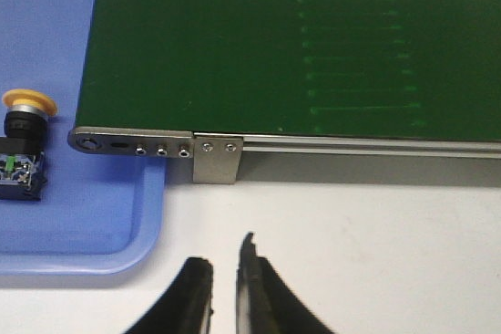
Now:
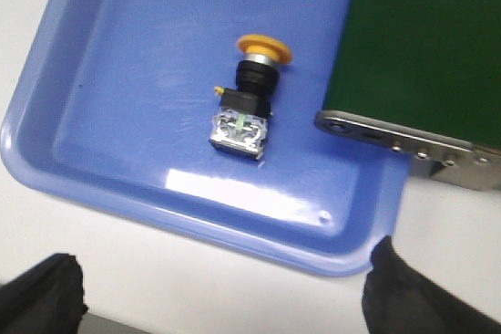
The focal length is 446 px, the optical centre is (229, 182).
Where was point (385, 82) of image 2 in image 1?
[119, 101]
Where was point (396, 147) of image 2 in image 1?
[139, 148]
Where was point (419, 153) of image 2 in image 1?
[159, 150]
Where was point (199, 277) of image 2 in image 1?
out of view
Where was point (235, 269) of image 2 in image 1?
[27, 304]
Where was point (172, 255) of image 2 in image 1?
out of view
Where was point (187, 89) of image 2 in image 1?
out of view
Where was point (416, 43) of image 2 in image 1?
[139, 71]
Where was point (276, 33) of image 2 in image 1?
[44, 94]
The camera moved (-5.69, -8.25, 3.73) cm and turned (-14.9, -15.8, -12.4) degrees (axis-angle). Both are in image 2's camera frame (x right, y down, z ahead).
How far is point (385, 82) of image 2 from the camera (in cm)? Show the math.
In image 1: (119, 101)
Lens distortion: small
Corrected for the turn = (119, 101) rotated by (14.9, 15.8, 12.4) degrees = (274, -34)
Shift in y = -34 - 82 = -116 px
Pixels from centre = -34 - 182 = -216 px
Depth = (focal length * move down - pixels from centre * move ahead) / shift = (446 * (-8.25) - (-216) * 3.73) / (-116) = (-3679.5 - (-805.68)) / (-116) = -2873.82 / (-116) = 24.8 cm
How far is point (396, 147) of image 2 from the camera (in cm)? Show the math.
In image 1: (139, 148)
Lens distortion: small
Corrected for the turn = (139, 148) rotated by (14.9, 15.8, 12.4) degrees = (284, 22)
Shift in y = 22 - 147 = -125 px
Pixels from centre = 22 - 182 = -160 px
Depth = (focal length * move down - pixels from centre * move ahead) / shift = (446 * (-8.25) - (-160) * 3.73) / (-125) = (-3679.5 - (-596.8)) / (-125) = -3082.7 / (-125) = 24.7 cm
